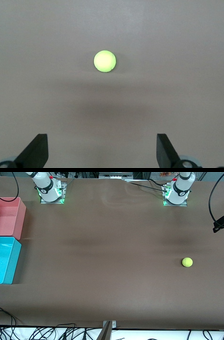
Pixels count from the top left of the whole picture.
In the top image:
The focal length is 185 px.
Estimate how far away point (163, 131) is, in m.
0.62
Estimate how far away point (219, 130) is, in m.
0.61
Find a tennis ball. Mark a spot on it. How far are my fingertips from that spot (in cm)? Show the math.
Where the fingertips would meet: at (102, 136), depth ≈ 16.4 cm
Tennis ball: at (104, 61), depth ≈ 54.2 cm
Ahead = object depth - fingertip depth = 54.2 - 16.4 = 37.8 cm
Right of the fingertips ≈ -1.8 cm
Down from the fingertips ≈ -7.7 cm
Straight-line distance = √(ahead² + right² + down²) = √(37.8² + (-1.8)² + (-7.7)²) = 38.6 cm
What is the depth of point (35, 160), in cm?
12.6
